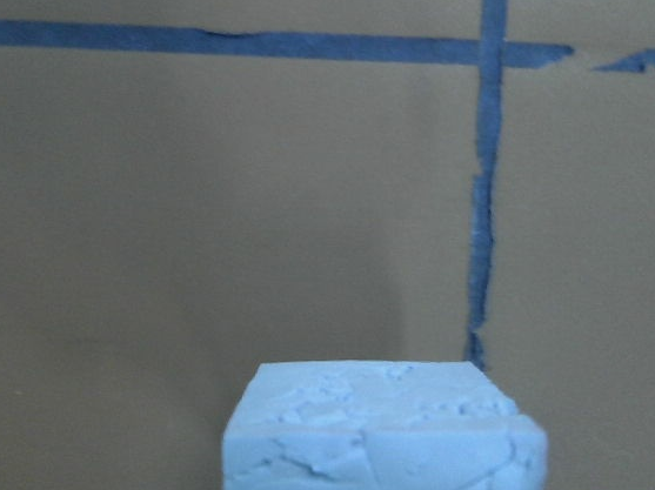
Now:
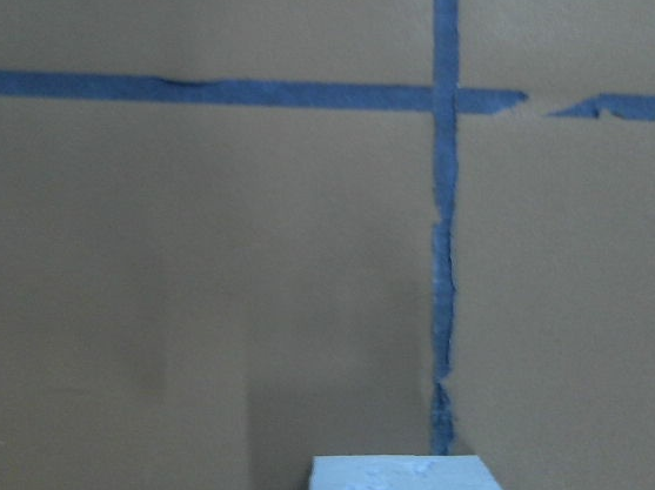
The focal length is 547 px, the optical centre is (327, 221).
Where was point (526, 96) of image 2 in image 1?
[572, 51]
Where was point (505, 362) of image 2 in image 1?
[541, 313]
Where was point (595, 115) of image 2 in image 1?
[641, 70]
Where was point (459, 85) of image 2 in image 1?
[505, 39]
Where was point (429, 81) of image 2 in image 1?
[476, 35]
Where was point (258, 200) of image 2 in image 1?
[303, 150]
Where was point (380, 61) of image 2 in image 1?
[427, 13]
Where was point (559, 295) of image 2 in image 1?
[596, 249]
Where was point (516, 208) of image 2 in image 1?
[558, 163]
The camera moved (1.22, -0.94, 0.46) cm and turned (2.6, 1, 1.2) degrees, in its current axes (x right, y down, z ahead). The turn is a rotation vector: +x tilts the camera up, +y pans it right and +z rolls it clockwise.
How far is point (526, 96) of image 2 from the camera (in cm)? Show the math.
Same point in image 1: (572, 51)
Lens distortion: small
Corrected for the turn = (572, 51) rotated by (-2.6, -1, -1.2) degrees = (554, 74)
Parallax in x = 554 − 526 = 28 px
Pixels from centre = 554 − 327 = 227 px
Depth = (focal length × move right − pixels from centre × move ahead) / parallax = (547 × 1.22 − 227 × 0.46) / 28 = (667.34 − 104.42) / 28 = 562.92 / 28 = 20.1 cm
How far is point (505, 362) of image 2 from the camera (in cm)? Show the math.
Same point in image 1: (541, 313)
Lens distortion: small
Corrected for the turn = (541, 313) rotated by (-2.6, -1, -1.2) degrees = (534, 334)
Parallax in x = 534 − 505 = 29 px
Pixels from centre = 534 − 327 = 207 px
Depth = (focal length × move right − pixels from centre × move ahead) / parallax = (547 × 1.22 − 207 × 0.46) / 29 = (667.34 − 95.22) / 29 = 572.12 / 29 = 19.7 cm
